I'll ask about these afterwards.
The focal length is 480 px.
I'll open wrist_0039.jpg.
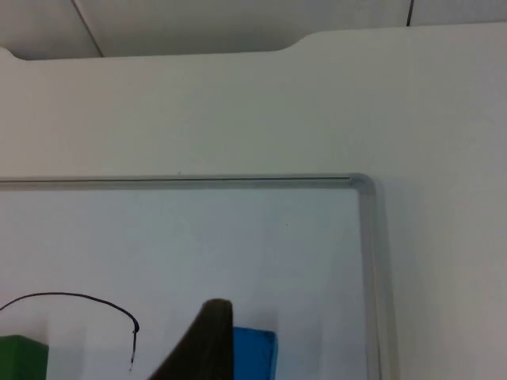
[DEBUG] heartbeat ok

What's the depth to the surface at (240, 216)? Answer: 18.9 in
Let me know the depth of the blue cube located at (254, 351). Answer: 14.3 in
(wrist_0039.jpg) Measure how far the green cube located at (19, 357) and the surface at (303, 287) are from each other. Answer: 9.6 in
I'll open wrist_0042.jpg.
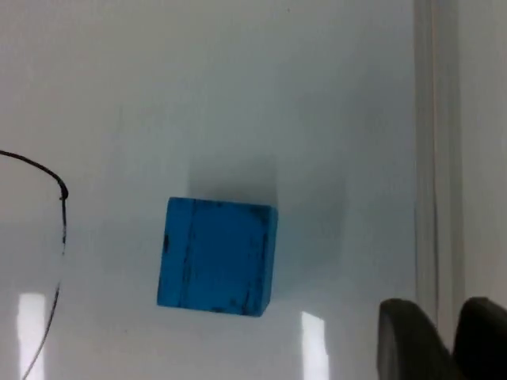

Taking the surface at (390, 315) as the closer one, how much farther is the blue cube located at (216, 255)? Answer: 4.3 in
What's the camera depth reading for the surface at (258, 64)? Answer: 11.0 in
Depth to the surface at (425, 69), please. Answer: 10.4 in
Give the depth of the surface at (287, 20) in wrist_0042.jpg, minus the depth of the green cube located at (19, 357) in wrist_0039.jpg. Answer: -4.6 in
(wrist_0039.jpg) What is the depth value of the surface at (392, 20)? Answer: 23.1 in
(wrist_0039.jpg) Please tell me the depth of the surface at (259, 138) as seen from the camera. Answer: 20.9 in
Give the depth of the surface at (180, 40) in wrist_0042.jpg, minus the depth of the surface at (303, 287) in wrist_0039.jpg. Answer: -5.9 in
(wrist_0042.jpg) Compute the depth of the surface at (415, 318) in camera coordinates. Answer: 4.2 in
